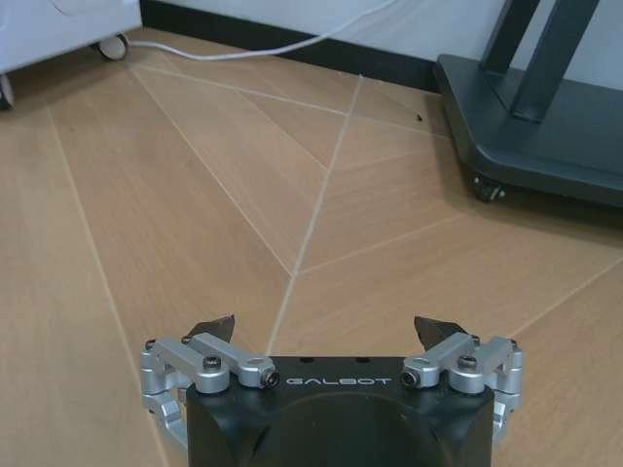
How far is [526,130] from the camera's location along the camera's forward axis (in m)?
0.460

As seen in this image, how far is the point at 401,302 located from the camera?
33.0cm

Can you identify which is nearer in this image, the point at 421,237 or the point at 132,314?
the point at 132,314

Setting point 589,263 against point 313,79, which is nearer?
point 589,263

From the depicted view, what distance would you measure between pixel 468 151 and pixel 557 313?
0.189 meters

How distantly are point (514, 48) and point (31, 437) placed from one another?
76.5 centimetres

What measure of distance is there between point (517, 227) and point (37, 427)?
0.482 meters

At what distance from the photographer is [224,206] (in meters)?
0.396

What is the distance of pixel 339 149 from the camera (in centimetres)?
53.7

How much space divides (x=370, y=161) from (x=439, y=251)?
0.599 feet

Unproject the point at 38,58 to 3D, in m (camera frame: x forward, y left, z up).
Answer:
(0.466, 0.333, 0.222)

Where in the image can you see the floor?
(196, 224)

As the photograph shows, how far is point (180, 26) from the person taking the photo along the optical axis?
32.71 inches

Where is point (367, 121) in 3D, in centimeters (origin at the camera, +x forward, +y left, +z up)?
(63.2, -10.1, 19.3)

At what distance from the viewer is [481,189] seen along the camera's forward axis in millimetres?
472

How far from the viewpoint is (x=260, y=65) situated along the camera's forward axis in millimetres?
762

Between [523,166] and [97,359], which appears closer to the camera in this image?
[97,359]

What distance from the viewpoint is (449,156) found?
0.575 metres
